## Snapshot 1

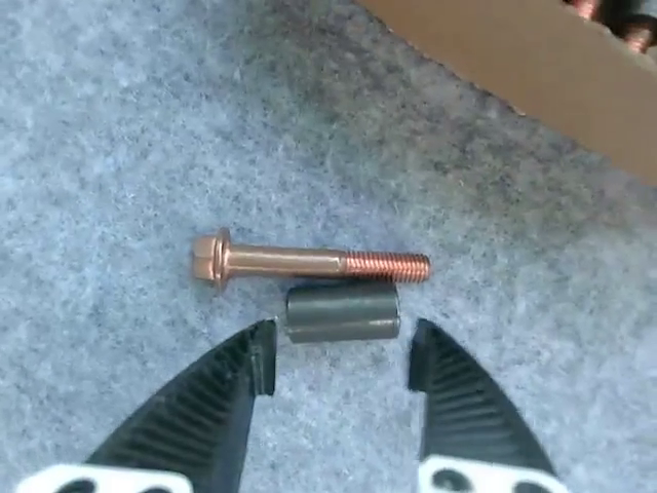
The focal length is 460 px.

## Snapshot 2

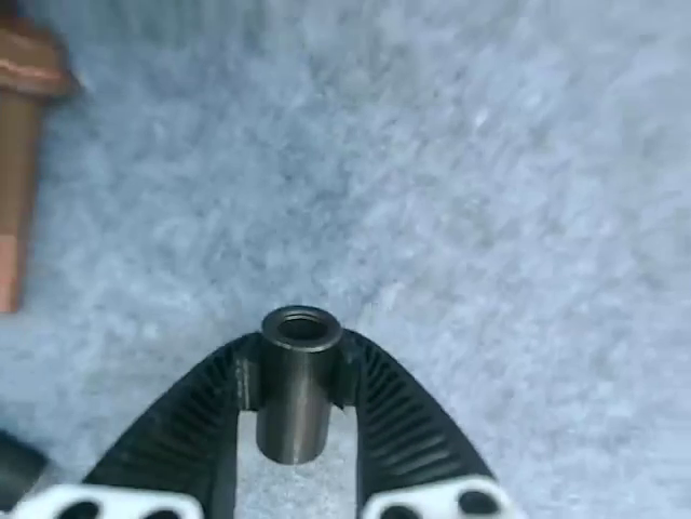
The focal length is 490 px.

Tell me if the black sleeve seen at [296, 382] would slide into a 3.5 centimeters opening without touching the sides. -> yes
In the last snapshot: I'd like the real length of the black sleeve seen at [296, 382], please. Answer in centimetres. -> roughly 4.0 centimeters
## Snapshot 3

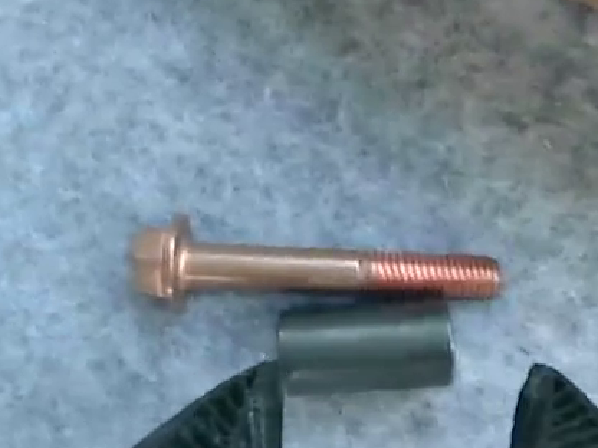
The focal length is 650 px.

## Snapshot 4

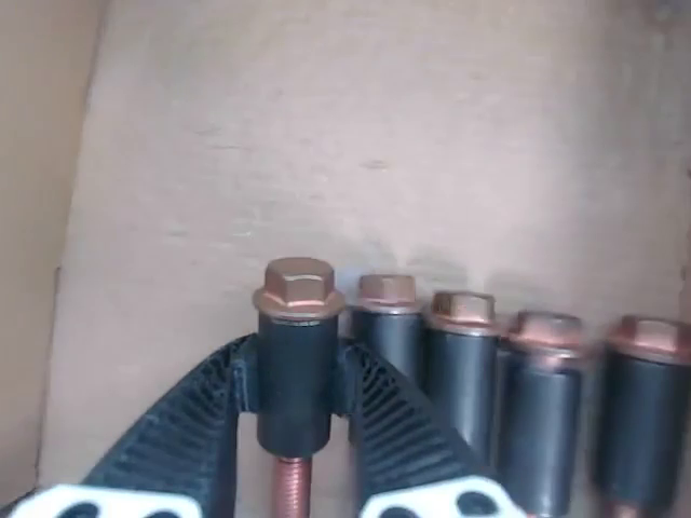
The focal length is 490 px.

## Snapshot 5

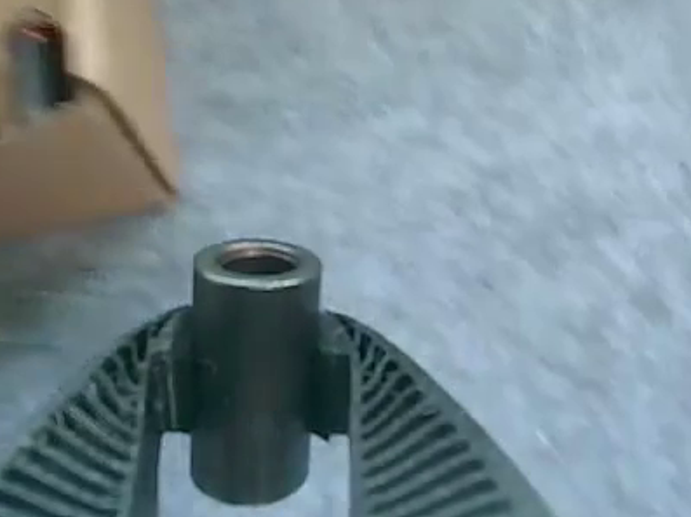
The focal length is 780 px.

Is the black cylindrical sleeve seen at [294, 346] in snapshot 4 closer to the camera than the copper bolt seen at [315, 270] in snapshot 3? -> yes
